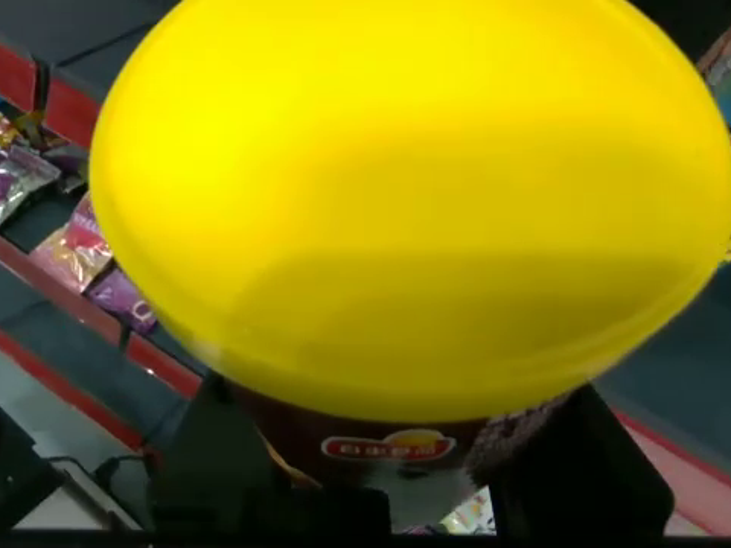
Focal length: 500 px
Prompt: whats closer to the camera pixel (x=76, y=367) or pixel (x=38, y=187)
A) pixel (x=76, y=367)
B) pixel (x=38, y=187)
Response: B)

Prompt: I want the one farther from the camera, pixel (x=6, y=119) or pixel (x=721, y=64).
A) pixel (x=721, y=64)
B) pixel (x=6, y=119)
Response: B)

Prompt: Is pixel (x=15, y=232) farther from the camera than pixel (x=37, y=346)?
A) No
B) Yes
Response: A)

Prompt: How much distance separates the camera from pixel (x=60, y=238)?
A) 41 centimeters
B) 142 centimeters
C) 266 centimeters
D) 76 centimeters
Response: D)

Prompt: Determine the distance from pixel (x=76, y=367) to pixel (x=15, y=232).
A) 40 centimeters
B) 24 centimeters
Response: A)

